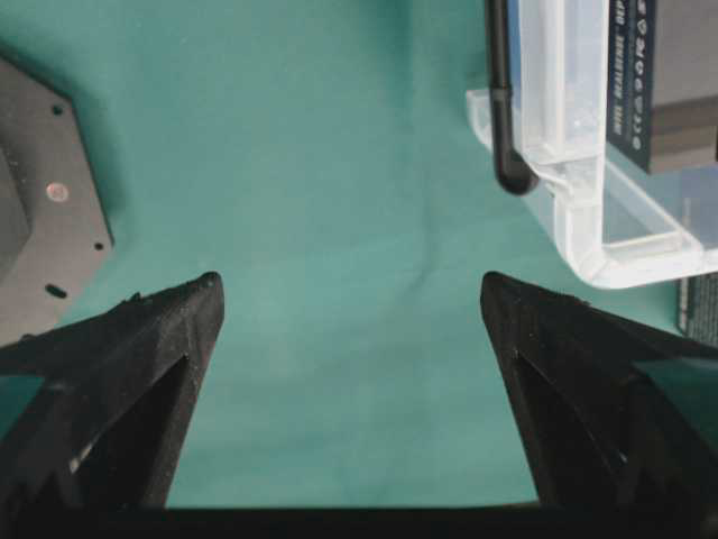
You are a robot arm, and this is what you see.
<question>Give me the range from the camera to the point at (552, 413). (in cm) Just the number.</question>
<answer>13.4</answer>
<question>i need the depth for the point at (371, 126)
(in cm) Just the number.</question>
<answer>40.4</answer>
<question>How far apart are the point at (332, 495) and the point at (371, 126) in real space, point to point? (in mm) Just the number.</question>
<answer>295</answer>
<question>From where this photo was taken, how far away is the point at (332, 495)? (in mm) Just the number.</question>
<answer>549</answer>
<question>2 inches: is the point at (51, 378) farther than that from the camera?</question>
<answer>yes</answer>
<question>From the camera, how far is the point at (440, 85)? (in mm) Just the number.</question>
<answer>397</answer>
